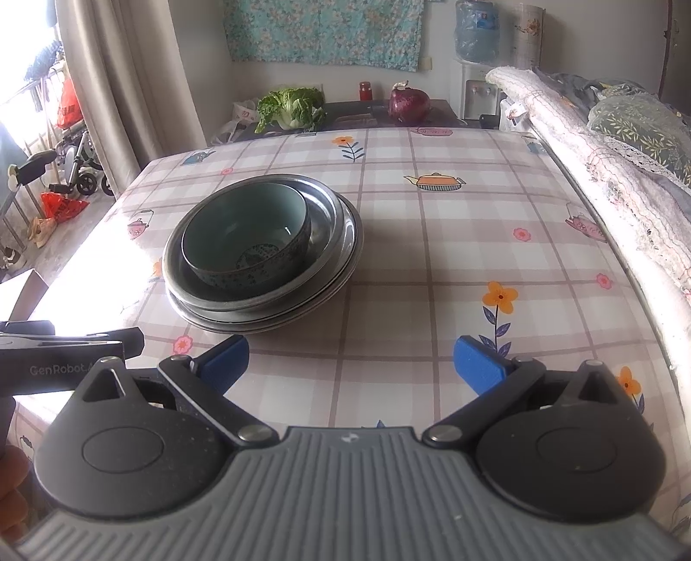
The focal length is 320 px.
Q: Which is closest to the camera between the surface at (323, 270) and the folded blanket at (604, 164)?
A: the surface at (323, 270)
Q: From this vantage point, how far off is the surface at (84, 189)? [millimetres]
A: 1638mm
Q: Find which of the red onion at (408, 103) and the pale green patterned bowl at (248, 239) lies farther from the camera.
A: the red onion
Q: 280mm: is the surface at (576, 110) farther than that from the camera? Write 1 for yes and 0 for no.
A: 1
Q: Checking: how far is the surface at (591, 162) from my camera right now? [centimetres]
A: 35.2cm
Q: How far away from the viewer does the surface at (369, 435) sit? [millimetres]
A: 56mm
